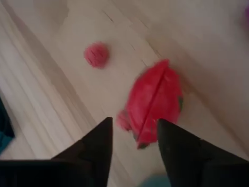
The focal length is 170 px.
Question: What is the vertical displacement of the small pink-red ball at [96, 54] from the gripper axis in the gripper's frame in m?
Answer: up: 0.035

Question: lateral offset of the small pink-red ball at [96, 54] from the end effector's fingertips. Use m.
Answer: left: 0.035

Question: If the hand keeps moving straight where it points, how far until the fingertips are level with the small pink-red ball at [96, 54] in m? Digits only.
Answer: 0.092

